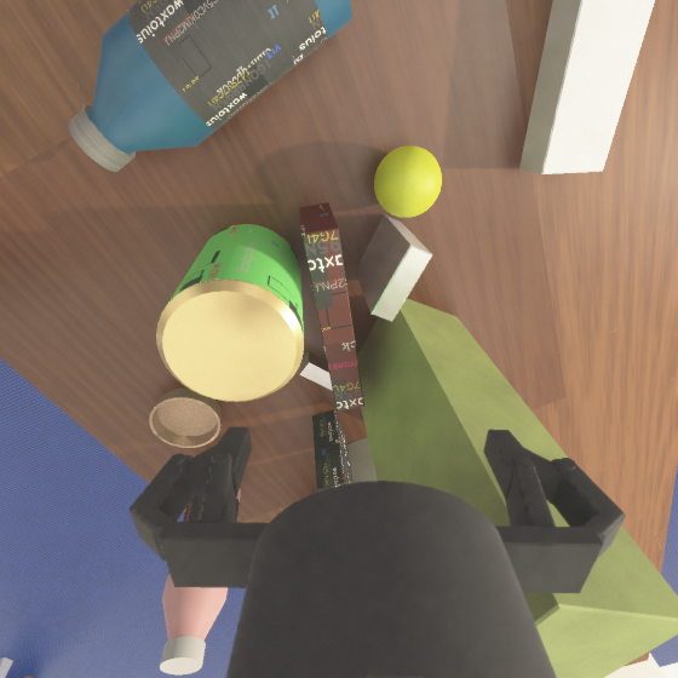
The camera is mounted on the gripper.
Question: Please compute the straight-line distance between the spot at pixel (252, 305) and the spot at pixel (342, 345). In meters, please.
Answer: 0.082 m.

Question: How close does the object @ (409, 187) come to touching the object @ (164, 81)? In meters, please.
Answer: 0.067 m.

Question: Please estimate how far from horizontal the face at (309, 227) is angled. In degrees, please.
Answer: 90°.

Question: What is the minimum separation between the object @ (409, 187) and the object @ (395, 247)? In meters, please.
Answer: 0.005 m.

